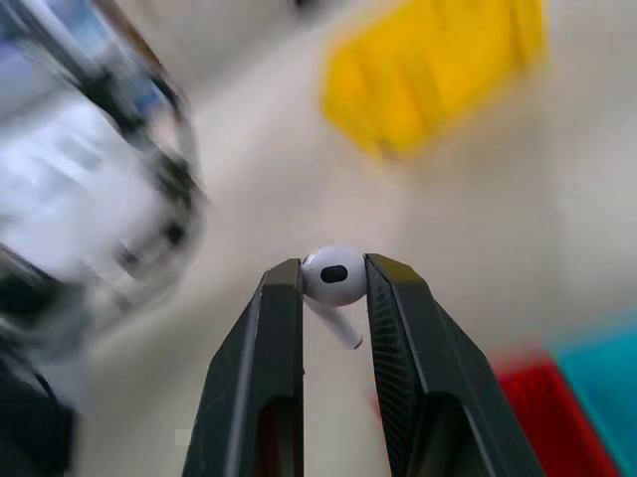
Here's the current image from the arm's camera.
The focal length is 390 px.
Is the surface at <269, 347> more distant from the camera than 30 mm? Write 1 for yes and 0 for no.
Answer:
1
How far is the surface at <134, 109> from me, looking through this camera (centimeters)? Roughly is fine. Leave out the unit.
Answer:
22
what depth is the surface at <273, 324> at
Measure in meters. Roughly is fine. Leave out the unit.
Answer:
0.07
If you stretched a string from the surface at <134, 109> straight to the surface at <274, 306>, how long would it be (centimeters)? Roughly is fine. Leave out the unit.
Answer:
19
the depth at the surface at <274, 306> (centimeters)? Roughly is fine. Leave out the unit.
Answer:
7
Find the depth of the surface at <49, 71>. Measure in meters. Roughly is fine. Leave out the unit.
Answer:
0.20
